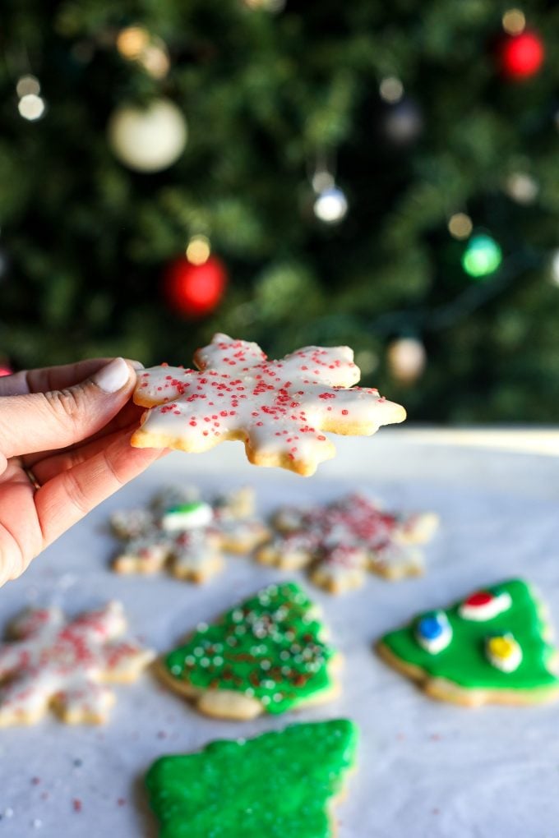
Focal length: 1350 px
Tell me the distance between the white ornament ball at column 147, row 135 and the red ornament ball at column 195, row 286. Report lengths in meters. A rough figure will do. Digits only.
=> 0.14
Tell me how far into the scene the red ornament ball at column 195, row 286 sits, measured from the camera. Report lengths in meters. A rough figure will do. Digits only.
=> 1.15
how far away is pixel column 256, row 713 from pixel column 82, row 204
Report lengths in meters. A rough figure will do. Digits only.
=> 0.50
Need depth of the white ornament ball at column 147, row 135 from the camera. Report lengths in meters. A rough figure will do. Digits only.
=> 1.07
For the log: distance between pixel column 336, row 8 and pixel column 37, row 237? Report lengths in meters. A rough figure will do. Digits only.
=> 0.34
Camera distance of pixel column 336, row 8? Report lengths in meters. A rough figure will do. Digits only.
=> 1.14
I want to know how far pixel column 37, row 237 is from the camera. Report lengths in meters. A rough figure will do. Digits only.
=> 1.22
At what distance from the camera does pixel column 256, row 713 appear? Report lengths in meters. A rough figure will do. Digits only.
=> 0.88
